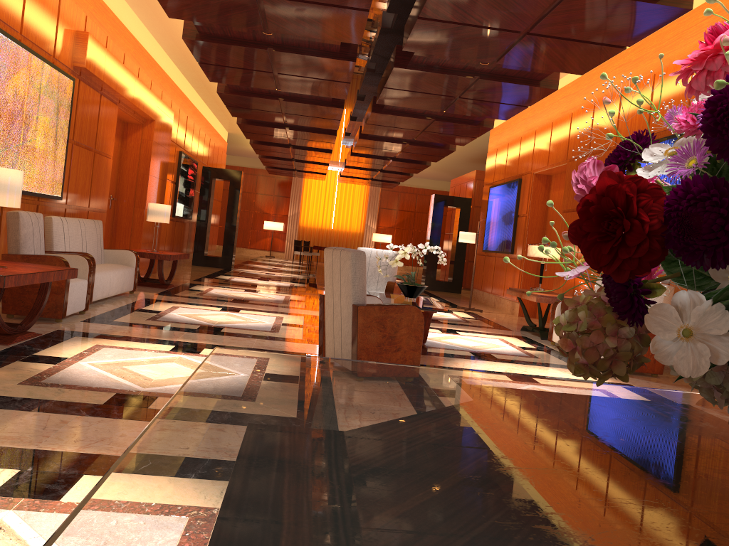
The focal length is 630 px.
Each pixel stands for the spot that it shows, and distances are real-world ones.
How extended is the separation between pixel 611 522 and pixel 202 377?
0.71 m

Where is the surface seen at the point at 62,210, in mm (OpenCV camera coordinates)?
(-3681, -451, 7683)

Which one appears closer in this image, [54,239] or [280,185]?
[54,239]

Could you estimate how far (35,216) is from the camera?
19.7 ft

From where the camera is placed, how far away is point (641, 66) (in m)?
7.98

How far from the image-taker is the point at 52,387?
11.8 ft

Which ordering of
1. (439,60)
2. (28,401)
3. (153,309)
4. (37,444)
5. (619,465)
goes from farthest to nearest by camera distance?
1. (439,60)
2. (153,309)
3. (28,401)
4. (37,444)
5. (619,465)

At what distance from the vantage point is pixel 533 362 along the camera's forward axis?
21.0ft

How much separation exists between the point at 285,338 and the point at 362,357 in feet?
6.24

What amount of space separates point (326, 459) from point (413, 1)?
26.4ft

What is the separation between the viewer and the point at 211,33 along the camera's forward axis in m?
7.73

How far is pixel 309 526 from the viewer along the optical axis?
59 cm

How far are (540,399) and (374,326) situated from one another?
331 cm

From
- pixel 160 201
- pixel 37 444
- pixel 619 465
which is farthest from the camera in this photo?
pixel 160 201

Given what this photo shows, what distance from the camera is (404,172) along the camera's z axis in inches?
774

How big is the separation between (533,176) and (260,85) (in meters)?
5.17

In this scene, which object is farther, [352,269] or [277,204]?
[277,204]

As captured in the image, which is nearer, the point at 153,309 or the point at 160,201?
the point at 153,309

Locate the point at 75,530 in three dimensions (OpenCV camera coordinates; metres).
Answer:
(-0.24, 0.24, 0.53)

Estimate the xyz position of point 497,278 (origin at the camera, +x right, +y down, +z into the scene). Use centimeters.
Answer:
(272, 62, 1285)

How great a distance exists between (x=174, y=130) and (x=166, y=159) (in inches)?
49.9

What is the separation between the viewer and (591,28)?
19.6ft

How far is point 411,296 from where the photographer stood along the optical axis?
6475mm
